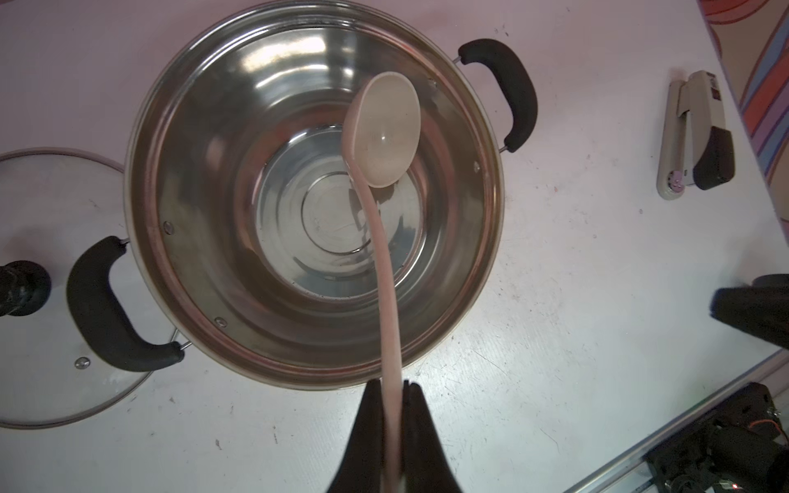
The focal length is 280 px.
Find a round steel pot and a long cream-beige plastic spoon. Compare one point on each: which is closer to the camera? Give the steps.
Round steel pot: pixel (245, 218), depth ~ 27.7 cm
Long cream-beige plastic spoon: pixel (382, 124), depth ~ 24.3 cm
Depths: 24.3 < 27.7
Answer: long cream-beige plastic spoon
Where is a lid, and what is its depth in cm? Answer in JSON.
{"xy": [72, 391], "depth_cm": 26.8}
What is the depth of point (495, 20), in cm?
35.2
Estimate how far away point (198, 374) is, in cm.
28.6
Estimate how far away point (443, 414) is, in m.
0.323
